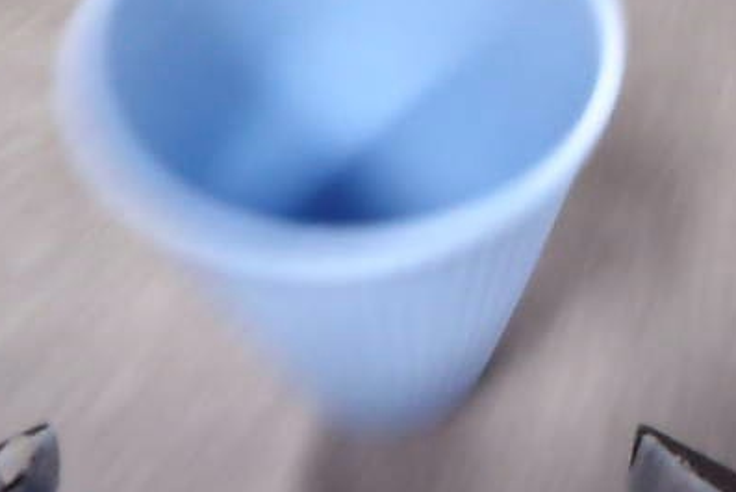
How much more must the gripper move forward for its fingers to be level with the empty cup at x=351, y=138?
0.064 m
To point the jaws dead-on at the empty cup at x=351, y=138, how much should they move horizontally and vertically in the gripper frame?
Right 0.001 m / up 0.037 m
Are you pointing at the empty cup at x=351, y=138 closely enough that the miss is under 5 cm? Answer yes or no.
Yes
